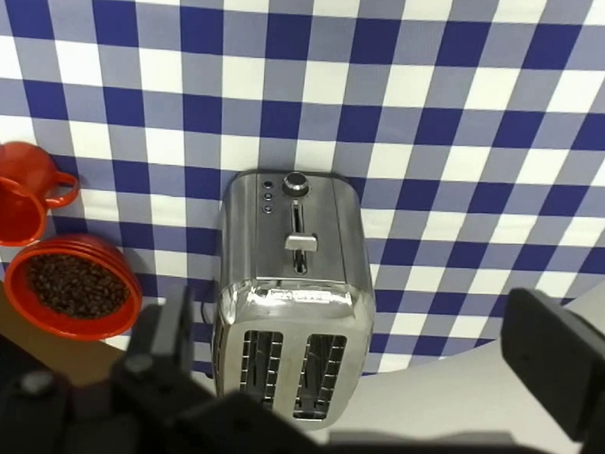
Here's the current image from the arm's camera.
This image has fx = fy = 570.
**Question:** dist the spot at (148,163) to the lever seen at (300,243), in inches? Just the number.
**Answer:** 9

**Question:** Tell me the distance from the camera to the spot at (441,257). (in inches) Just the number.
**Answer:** 28

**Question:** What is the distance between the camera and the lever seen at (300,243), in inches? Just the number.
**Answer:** 20

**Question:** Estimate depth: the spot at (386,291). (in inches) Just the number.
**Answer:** 29

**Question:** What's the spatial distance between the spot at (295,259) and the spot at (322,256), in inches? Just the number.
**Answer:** 1

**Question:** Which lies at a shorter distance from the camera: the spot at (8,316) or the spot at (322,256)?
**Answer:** spot at (322,256)

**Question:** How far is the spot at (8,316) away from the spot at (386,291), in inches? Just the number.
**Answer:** 31

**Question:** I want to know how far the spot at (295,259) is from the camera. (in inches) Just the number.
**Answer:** 20

